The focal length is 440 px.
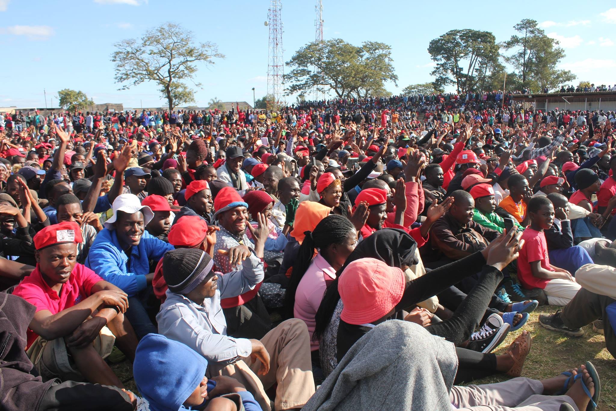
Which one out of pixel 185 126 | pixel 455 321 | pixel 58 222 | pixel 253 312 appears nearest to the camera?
pixel 455 321

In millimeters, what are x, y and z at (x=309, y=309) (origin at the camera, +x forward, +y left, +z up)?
(3035, -7, -724)

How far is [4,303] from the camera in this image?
7.60ft

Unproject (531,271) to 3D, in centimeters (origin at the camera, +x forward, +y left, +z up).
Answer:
(434, -223, -65)

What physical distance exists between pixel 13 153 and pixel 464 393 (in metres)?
10.1

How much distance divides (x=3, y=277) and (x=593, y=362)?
4.67 meters

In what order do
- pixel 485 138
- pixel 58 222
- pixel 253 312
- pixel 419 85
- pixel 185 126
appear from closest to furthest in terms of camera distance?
pixel 253 312 → pixel 58 222 → pixel 485 138 → pixel 185 126 → pixel 419 85

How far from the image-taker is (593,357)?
353 cm

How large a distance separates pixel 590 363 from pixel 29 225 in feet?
14.8

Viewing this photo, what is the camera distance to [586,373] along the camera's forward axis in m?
2.53

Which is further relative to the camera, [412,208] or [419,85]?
[419,85]

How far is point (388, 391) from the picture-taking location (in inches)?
59.0

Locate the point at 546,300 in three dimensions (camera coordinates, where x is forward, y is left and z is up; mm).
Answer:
(4430, -2422, -964)

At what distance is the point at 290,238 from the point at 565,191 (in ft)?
19.3

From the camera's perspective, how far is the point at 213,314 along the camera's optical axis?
274 cm

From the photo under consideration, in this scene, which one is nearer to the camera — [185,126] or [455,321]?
[455,321]

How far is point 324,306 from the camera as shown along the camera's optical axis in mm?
2738

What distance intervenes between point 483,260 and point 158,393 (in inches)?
73.2

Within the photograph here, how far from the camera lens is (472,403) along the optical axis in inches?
96.4

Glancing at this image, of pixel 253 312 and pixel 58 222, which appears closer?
pixel 253 312

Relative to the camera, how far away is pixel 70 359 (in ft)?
9.11

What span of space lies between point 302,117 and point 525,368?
27.9 metres

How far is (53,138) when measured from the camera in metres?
15.6
